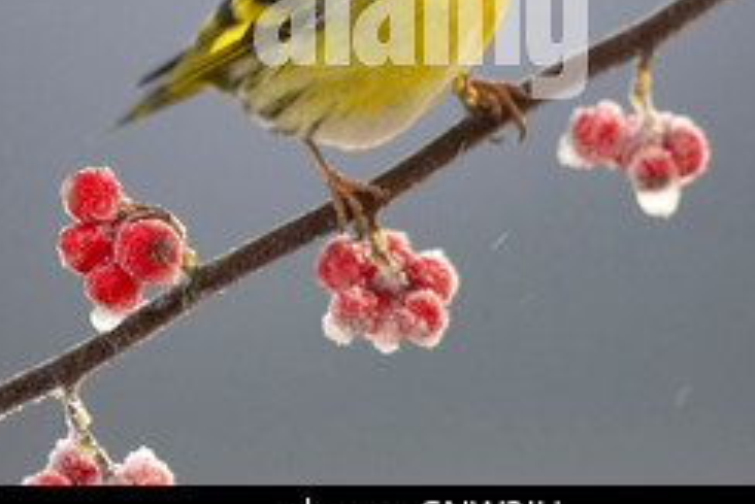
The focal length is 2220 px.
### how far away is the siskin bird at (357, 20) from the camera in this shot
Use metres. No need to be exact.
The camera is 0.50 m from the siskin bird at (357, 20).

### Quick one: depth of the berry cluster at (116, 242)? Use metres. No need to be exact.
Somewhere near 0.42 m.

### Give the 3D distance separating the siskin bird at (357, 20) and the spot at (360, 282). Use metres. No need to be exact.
Around 0.09 m, point to point.

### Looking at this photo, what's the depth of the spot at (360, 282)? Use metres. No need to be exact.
Depth: 0.43 m.

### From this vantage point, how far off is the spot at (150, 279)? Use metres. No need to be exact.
Estimated at 0.42 m.

